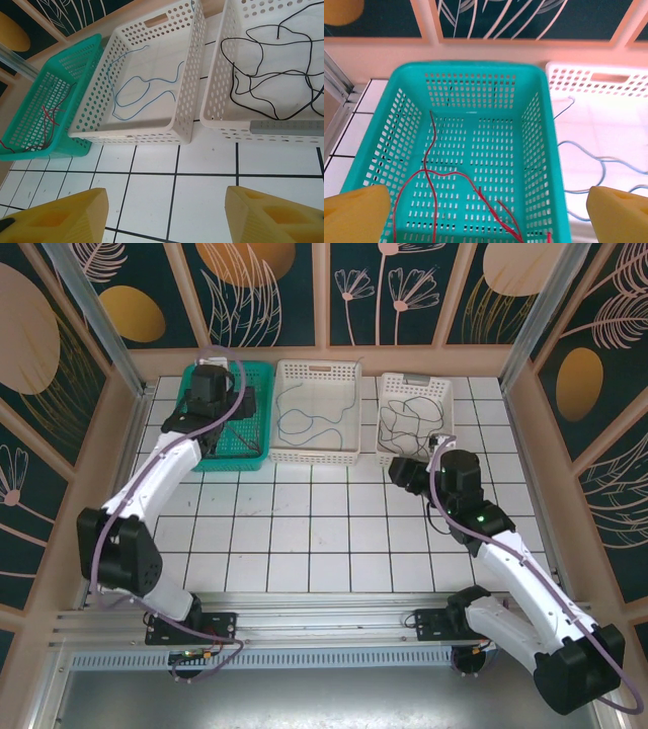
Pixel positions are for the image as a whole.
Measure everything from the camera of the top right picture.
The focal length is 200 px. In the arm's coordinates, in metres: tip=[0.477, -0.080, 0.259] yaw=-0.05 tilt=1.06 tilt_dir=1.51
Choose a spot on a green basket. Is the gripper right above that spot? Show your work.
Green basket: pixel (476, 76)
Spot straight below the gripper: (485, 238)
Gap right in the image: about -0.017 m
Gap up in the image: about 0.245 m
Image right, in the arm's axes = (cos(yaw), sin(yaw)) = (cos(-0.05), sin(-0.05)) = (0.999, -0.050)
Image up, in the arm's axes = (-sin(yaw), cos(yaw)) = (0.050, 0.999)
Move = gap right * image right + gap up * image up = -0.017 * (0.999, -0.050) + 0.245 * (0.050, 0.999) = (-0.005, 0.246) m
New position = tip + move = (0.477, -0.080) + (-0.005, 0.246) = (0.472, 0.166) m
Distance to move = sqrt((-0.005)^2 + 0.246^2) = 0.246 m
Lined up (within 0.02 m)? 0.246 >= 0.02, so no
